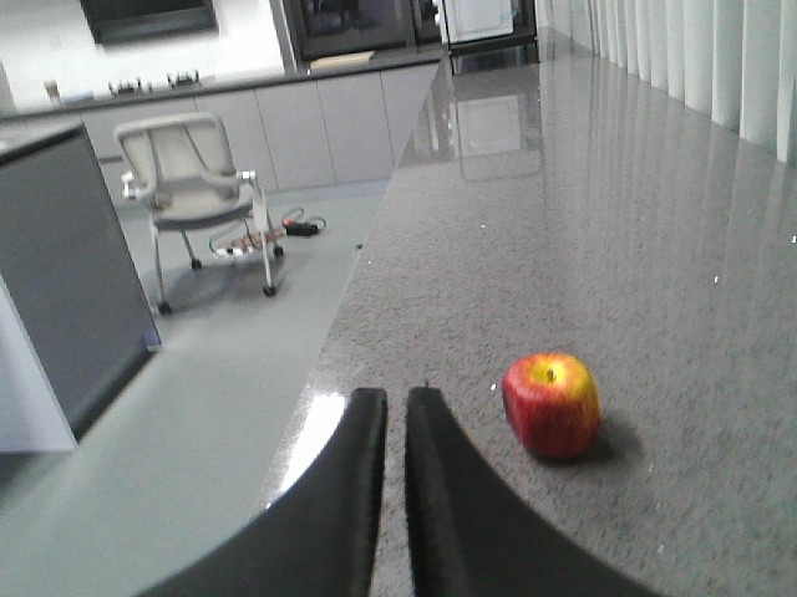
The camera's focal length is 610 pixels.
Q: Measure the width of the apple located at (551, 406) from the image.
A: 6.6cm
